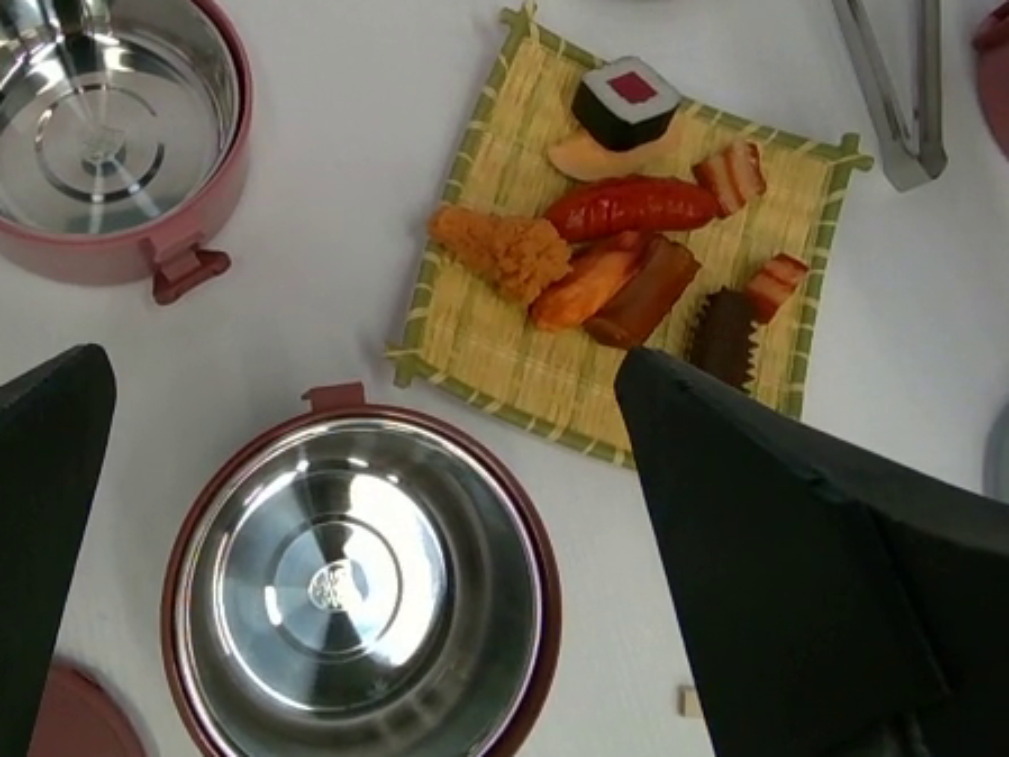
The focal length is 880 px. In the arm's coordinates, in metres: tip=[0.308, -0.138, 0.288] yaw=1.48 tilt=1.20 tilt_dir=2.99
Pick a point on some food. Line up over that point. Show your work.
Food: pixel (517, 252)
Where the gripper would land: (279, 486)
Gap right in the image: about 0.106 m
Gap up in the image: about 0.109 m
Image right, in the arm's axes = (cos(yaw), sin(yaw)) = (cos(1.48), sin(1.48)) = (0.091, 0.996)
Image up, in the arm's axes = (-sin(yaw), cos(yaw)) = (-0.996, 0.091)
Move = gap right * image right + gap up * image up = 0.106 * (0.091, 0.996) + 0.109 * (-0.996, 0.091) = (-0.099, 0.115) m
New position = tip + move = (0.308, -0.138) + (-0.099, 0.115) = (0.209, -0.023) m
Length of the move = sqrt((-0.099)^2 + 0.115^2) = 0.152 m
Lined up already (within 0.02 m)? 0.152 >= 0.02, so no
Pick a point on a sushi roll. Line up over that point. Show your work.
Sushi roll: pixel (628, 104)
Where the gripper would land: (279, 486)
Gap right in the image: about 0.164 m
Gap up in the image: about 0.191 m
Image right, in the arm's axes = (cos(yaw), sin(yaw)) = (cos(1.48), sin(1.48)) = (0.091, 0.996)
Image up, in the arm's axes = (-sin(yaw), cos(yaw)) = (-0.996, 0.091)
Move = gap right * image right + gap up * image up = 0.164 * (0.091, 0.996) + 0.191 * (-0.996, 0.091) = (-0.175, 0.181) m
New position = tip + move = (0.308, -0.138) + (-0.175, 0.181) = (0.133, 0.043) m
Length of the move = sqrt((-0.175)^2 + 0.181^2) = 0.252 m
Lined up already (within 0.02 m)? 0.252 >= 0.02, so no
